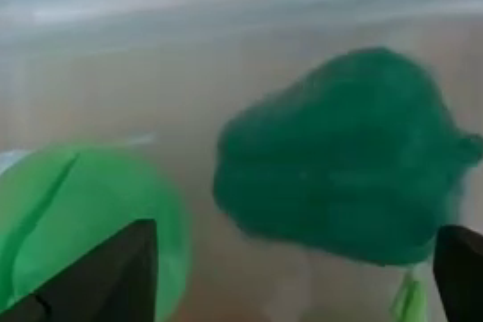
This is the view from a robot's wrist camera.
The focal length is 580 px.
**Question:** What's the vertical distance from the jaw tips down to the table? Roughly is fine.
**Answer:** ~5 cm

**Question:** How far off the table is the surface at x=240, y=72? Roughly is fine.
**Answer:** ~0 cm

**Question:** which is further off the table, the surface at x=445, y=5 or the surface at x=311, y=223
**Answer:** the surface at x=311, y=223

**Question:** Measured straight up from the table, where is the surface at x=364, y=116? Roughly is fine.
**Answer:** ~4 cm

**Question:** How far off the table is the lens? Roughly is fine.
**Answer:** ~16 cm

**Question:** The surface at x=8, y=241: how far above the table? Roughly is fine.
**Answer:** ~4 cm

